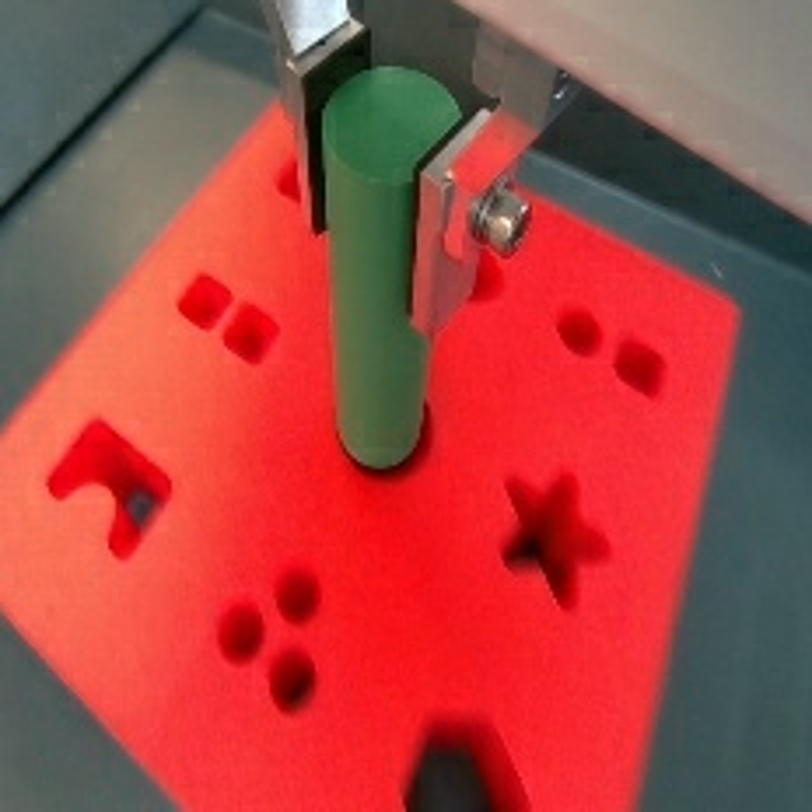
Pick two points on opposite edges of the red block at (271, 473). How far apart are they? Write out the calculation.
Actual span ≈ 23.7 cm
Endpoints: (33, 397), (676, 603)
Span in the image = √((676 − 33)² + (603 − 397)²) = 675 px
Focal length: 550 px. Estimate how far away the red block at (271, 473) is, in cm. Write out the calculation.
Depth = focal length × actual span / span in the image = 550 × 23.7 / 675 = 19.3 cm
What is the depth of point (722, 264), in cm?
30.2
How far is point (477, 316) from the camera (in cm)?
22.6
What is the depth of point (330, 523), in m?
0.188
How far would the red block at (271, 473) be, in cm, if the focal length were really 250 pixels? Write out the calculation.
Depth = focal length × actual span / span in the image = 250 × 23.7 / 675 = 8.8 cm
